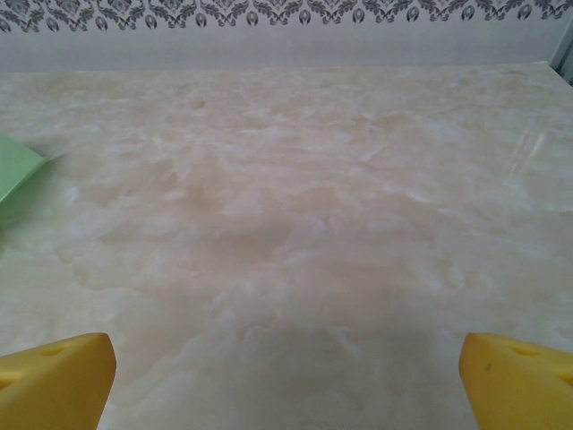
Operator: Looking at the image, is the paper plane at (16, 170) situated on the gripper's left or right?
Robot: I'd say left.
